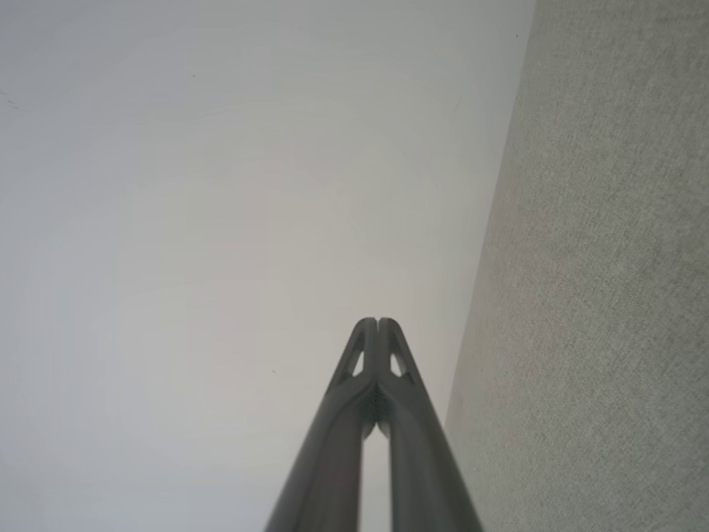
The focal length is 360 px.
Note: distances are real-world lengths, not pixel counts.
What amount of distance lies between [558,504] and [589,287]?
0.149m

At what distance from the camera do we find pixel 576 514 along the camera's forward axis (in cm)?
20.8

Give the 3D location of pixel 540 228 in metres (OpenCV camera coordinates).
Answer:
(0.133, -0.027, 0.254)

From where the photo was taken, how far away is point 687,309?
5.20 inches

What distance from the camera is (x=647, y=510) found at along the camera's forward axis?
15.3 centimetres

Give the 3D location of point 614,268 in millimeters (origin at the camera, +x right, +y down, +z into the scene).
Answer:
(129, 1, 174)

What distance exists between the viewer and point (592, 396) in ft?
0.630

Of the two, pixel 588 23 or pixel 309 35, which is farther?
pixel 309 35

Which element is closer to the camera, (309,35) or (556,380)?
(556,380)

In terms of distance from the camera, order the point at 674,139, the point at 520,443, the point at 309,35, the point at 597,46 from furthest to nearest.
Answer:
1. the point at 309,35
2. the point at 520,443
3. the point at 597,46
4. the point at 674,139

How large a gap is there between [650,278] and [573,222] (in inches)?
2.66

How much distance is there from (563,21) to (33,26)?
1.715 ft

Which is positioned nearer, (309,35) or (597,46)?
(597,46)

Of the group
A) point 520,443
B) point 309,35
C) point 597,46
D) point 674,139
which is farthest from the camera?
point 309,35

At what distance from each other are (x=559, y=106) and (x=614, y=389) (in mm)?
176

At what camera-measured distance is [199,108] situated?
1.407 ft

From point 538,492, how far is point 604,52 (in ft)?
0.946

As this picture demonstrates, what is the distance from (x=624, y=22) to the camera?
0.165 meters

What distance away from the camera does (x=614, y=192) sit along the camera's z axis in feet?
0.571

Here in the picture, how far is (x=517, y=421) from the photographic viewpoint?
11.42 inches

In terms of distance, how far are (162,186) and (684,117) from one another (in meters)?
0.493

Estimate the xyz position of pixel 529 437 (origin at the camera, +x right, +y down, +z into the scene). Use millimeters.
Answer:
(132, 129, 267)

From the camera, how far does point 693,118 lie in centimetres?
12.7
